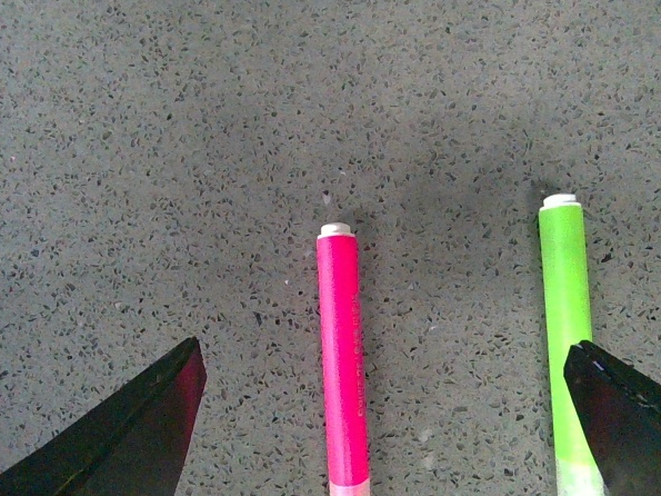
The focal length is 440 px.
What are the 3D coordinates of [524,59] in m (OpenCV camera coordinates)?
(0.080, -0.077, 0.179)

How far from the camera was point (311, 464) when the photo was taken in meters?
0.17

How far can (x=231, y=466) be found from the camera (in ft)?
0.56

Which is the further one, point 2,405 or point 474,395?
point 2,405

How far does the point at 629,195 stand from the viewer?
0.17 meters

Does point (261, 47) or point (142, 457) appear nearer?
point (142, 457)

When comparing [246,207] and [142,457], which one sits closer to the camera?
[142,457]

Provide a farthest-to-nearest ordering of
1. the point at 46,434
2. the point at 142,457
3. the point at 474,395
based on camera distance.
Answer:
the point at 46,434 > the point at 474,395 > the point at 142,457

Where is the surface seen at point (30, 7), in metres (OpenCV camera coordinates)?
(-0.143, -0.115, 0.214)

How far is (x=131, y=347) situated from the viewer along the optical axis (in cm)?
18.4

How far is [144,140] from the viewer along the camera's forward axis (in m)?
0.20

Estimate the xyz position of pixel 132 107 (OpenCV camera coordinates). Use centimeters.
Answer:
(-8.9, -6.3, 20.0)

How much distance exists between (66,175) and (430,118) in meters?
0.16

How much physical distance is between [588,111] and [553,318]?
84 millimetres

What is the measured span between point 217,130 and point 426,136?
0.09m

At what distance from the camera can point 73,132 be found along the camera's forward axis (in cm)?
20.2

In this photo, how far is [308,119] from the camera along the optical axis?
7.40 inches

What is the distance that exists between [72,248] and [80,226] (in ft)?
0.03

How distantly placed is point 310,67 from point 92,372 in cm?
15.8

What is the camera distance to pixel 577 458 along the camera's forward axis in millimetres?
146

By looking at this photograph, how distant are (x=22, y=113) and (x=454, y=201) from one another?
0.20m

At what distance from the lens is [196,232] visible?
187 millimetres

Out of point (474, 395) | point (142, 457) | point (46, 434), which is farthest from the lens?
point (46, 434)
